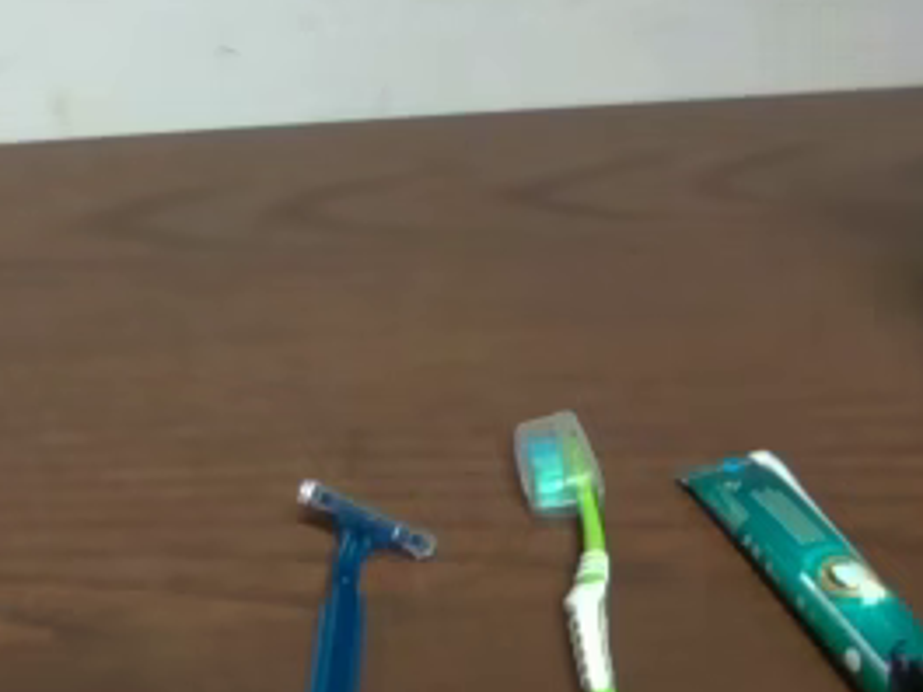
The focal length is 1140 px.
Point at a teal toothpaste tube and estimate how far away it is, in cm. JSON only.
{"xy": [812, 567], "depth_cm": 31.8}
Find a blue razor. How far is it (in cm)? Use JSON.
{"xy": [372, 532], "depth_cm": 34.9}
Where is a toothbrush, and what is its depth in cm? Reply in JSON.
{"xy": [557, 466], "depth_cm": 35.9}
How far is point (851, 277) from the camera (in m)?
0.47
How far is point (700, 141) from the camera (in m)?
0.59
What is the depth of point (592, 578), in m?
0.32
